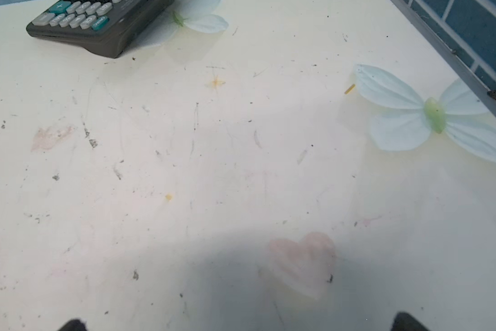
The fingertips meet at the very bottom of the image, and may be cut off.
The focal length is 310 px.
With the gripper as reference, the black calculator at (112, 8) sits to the left.
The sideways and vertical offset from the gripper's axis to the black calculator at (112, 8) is 116 mm left and 73 mm up.
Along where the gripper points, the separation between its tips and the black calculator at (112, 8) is 255 mm.
